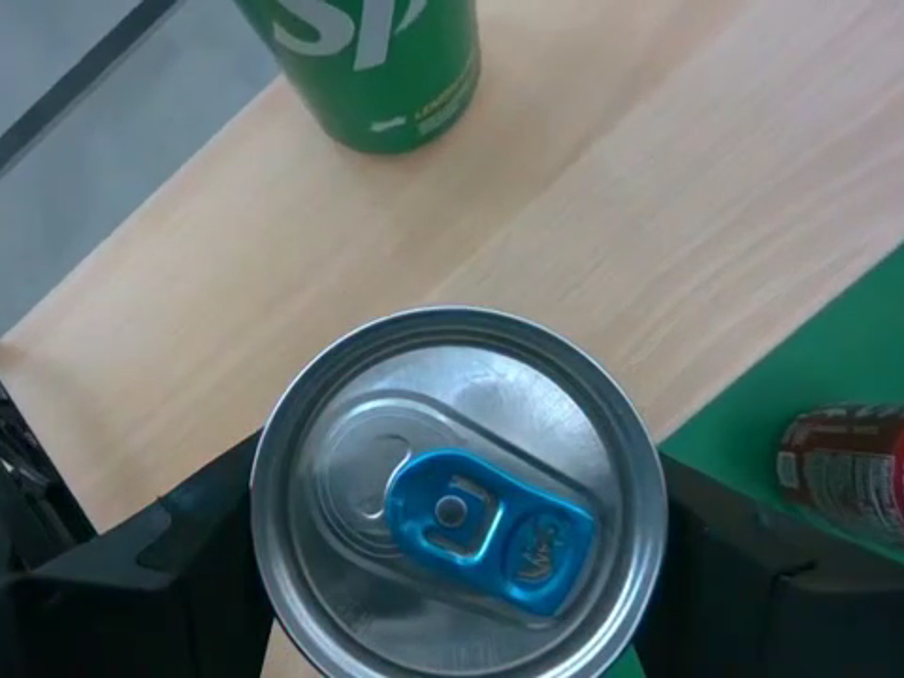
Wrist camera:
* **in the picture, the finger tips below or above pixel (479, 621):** above
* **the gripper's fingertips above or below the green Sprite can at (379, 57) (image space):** below
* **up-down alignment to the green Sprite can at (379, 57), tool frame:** 7.2 centimetres up
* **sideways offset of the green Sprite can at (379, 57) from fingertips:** 1.1 centimetres left
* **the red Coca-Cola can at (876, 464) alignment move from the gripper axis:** 17.4 centimetres right and 6.3 centimetres down
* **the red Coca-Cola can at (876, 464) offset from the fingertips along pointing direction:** 10.0 centimetres
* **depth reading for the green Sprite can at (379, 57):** 16.0 centimetres
